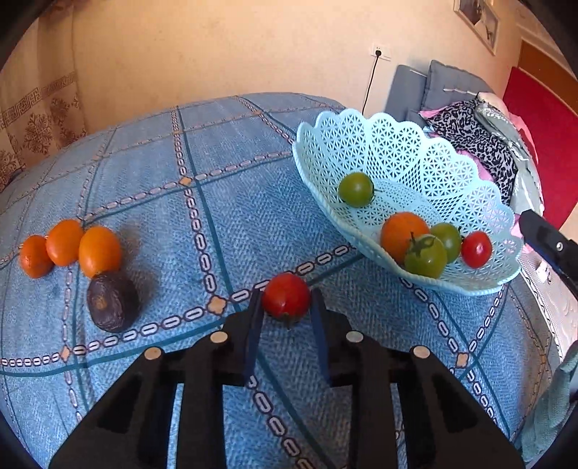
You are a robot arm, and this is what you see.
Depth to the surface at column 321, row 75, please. Looks like 908mm.
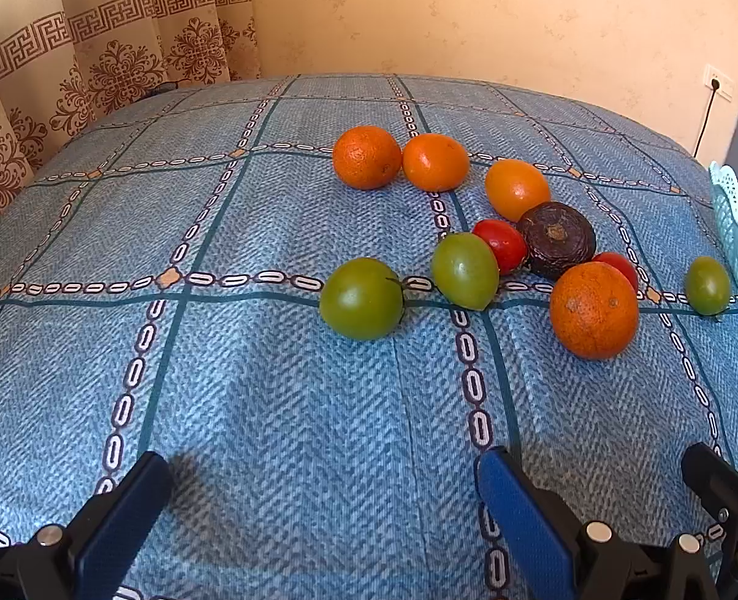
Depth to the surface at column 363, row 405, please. Looks like 121mm.
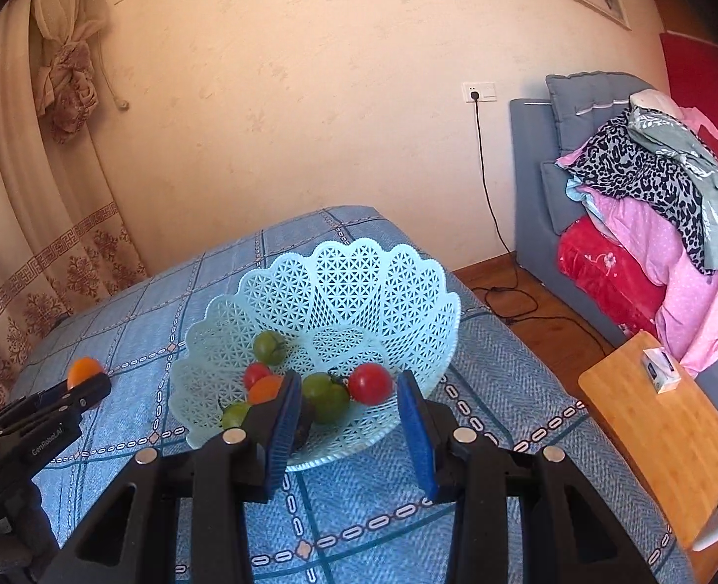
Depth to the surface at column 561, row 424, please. Looks like 149mm.
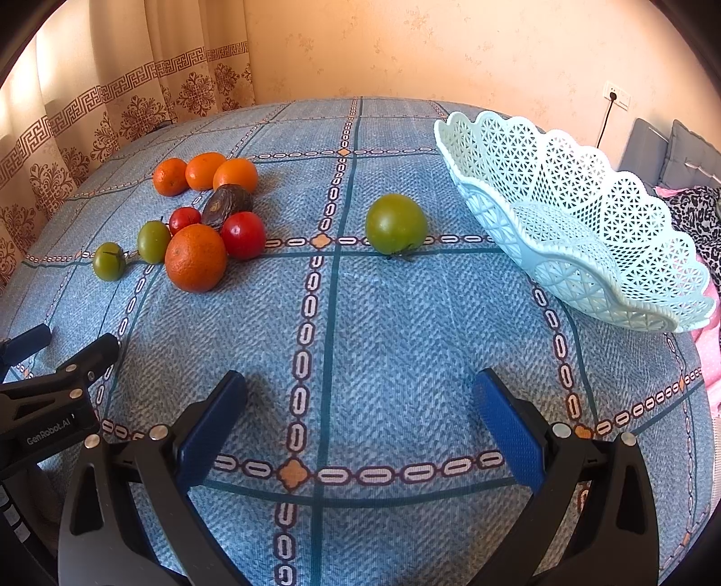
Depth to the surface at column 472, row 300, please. Looks like 133mm.
